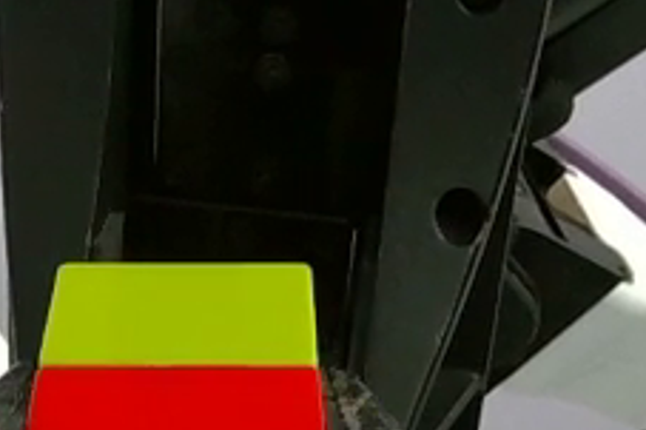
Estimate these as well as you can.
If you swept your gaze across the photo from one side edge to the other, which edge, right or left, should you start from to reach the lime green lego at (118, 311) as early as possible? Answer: left
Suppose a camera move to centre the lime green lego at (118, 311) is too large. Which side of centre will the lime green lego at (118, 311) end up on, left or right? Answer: right
